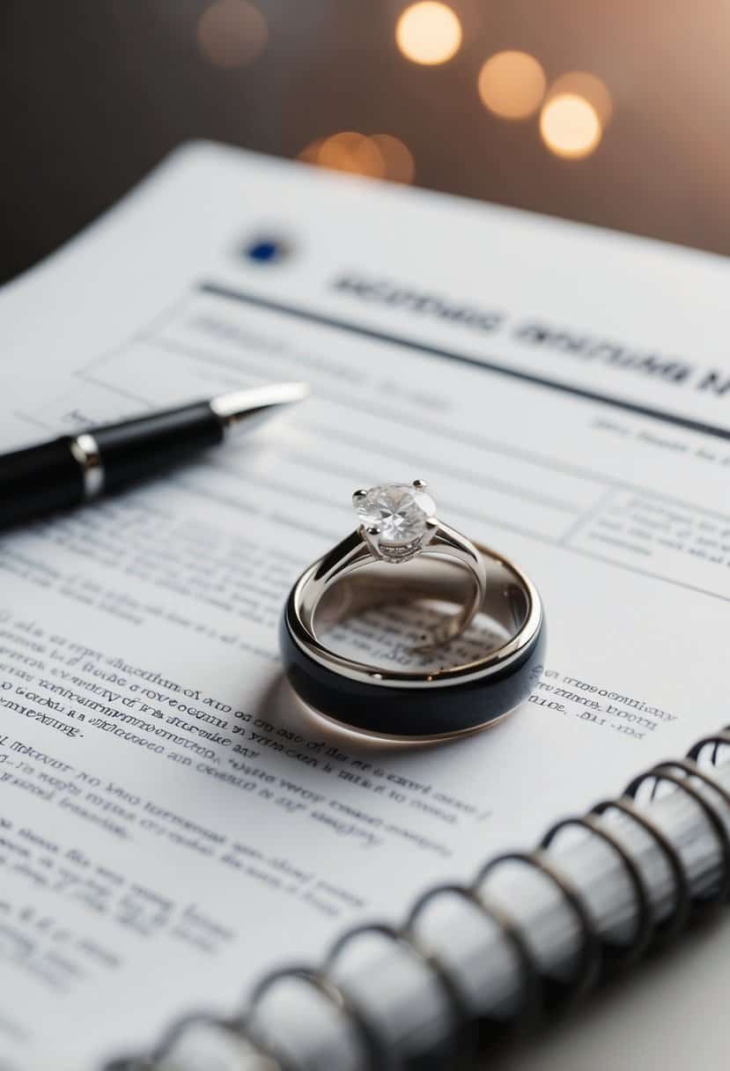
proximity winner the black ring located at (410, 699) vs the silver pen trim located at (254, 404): The black ring.
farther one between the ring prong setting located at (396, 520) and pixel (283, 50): Pixel (283, 50).
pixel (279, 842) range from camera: 156 mm.
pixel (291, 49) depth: 302 mm.
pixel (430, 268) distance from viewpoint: 227 mm.
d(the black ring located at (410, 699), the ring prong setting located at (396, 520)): 19 mm.
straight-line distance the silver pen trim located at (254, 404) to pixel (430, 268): 37 mm.
